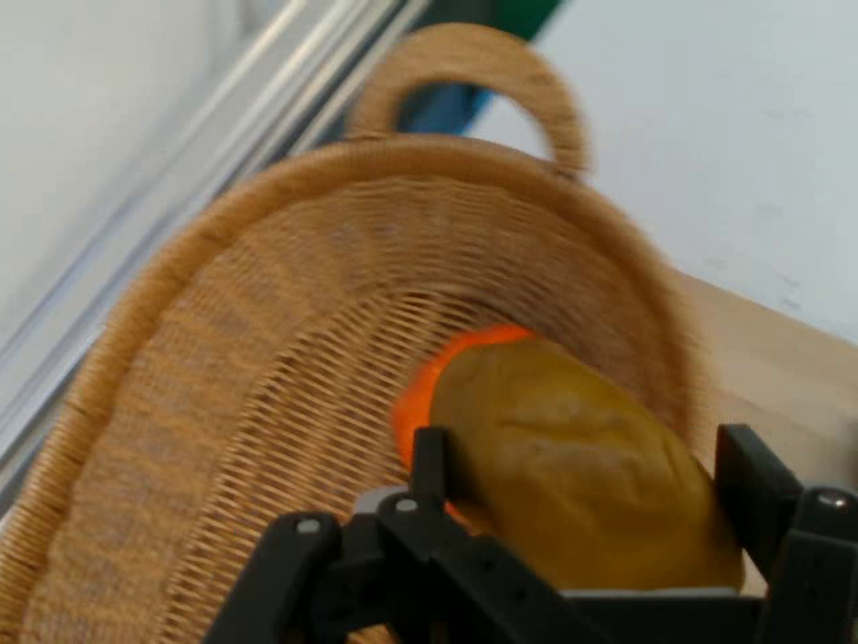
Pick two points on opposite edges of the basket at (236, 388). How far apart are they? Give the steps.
Physical size ≈ 25.1 cm
Edges: (56, 425), (629, 222)
Size in pixels = √((629 − 56)² + (425 − 222)²) = 608 px
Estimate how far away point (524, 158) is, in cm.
34.4
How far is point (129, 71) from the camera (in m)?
0.505
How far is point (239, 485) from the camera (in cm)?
39.0
